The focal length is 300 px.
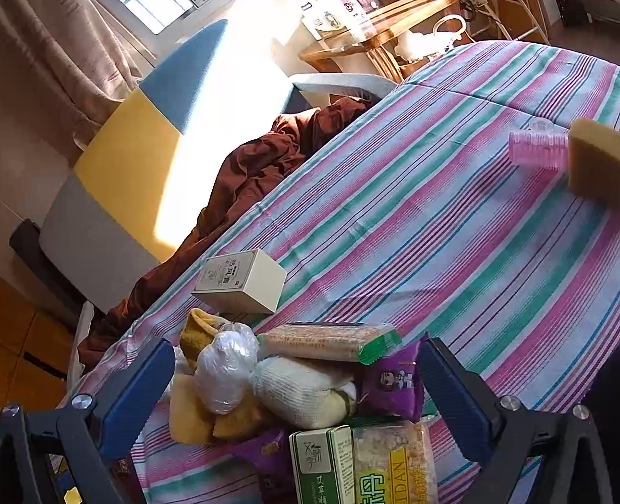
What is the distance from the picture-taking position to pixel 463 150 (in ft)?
0.938

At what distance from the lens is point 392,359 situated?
0.571 feet

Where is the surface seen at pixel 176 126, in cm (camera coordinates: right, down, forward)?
(-42.7, -40.8, 82.1)

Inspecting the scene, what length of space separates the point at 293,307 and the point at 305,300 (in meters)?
0.015

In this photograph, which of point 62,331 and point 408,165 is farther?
point 62,331

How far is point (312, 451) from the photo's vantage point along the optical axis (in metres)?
0.148

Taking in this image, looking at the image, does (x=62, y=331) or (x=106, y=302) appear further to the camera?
(x=62, y=331)

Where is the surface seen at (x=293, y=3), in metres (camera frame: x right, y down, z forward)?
(-0.053, -1.027, 0.898)

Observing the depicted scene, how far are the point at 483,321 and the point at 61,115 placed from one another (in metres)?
1.362

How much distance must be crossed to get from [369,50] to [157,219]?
0.875m

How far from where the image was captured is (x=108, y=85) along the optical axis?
0.752 m

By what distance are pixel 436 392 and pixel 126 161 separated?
1.039 metres

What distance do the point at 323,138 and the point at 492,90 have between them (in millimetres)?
365

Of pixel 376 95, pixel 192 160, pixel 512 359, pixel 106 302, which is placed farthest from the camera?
pixel 106 302

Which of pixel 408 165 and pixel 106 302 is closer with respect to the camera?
pixel 408 165

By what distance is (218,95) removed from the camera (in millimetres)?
828

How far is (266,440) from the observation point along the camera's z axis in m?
0.183

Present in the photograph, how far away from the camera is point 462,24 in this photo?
2.219 feet

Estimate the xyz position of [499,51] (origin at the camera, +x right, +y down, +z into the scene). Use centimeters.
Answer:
(34.2, -35.2, 35.1)

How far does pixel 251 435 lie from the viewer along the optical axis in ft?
0.665

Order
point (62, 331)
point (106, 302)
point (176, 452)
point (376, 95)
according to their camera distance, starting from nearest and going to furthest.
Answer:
point (176, 452) < point (376, 95) < point (106, 302) < point (62, 331)

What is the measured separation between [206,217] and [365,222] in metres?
0.415

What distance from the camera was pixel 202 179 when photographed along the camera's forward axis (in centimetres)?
91.4
